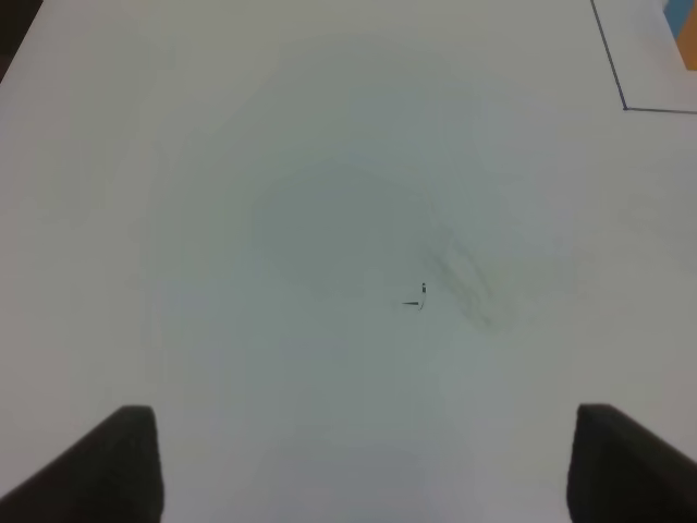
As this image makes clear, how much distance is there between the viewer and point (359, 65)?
52.8 cm

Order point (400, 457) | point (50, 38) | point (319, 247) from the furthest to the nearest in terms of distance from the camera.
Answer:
point (50, 38) > point (319, 247) > point (400, 457)

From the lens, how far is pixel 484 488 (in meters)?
0.356

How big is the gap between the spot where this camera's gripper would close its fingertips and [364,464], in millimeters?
248

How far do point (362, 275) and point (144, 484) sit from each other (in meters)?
0.312

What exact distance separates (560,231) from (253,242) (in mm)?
207

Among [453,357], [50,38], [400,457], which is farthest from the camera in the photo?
[50,38]

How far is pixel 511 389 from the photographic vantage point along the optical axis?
387 millimetres

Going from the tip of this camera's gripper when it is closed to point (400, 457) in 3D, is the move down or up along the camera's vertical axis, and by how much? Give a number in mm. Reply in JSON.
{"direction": "down", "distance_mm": 75}

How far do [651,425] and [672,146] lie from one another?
0.227 meters

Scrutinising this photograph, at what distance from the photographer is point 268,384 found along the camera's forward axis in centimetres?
38.1

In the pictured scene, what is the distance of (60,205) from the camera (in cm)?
43.9

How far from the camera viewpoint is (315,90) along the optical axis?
0.511 metres

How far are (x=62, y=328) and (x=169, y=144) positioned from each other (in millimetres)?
153

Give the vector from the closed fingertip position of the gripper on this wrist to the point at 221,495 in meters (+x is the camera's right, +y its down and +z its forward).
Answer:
(-0.073, 0.090, 0.223)

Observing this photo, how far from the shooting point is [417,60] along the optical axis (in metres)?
0.535

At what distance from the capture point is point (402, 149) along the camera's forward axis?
48.3 centimetres

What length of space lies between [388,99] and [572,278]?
195mm

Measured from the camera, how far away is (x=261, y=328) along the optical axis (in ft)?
1.310

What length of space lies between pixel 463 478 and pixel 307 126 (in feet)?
0.889

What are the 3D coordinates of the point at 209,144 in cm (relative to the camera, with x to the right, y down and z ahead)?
(-10.4, -8.7, 47.5)

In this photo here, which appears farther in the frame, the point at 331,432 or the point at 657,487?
the point at 331,432

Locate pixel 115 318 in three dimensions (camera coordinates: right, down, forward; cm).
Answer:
(-14.3, 3.2, 39.7)

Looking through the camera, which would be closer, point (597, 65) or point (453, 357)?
point (453, 357)

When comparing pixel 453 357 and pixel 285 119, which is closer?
pixel 453 357

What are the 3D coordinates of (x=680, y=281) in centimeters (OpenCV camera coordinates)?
(21.2, 1.0, 43.5)

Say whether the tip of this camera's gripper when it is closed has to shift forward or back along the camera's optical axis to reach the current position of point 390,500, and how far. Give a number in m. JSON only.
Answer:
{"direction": "forward", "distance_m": 0.226}
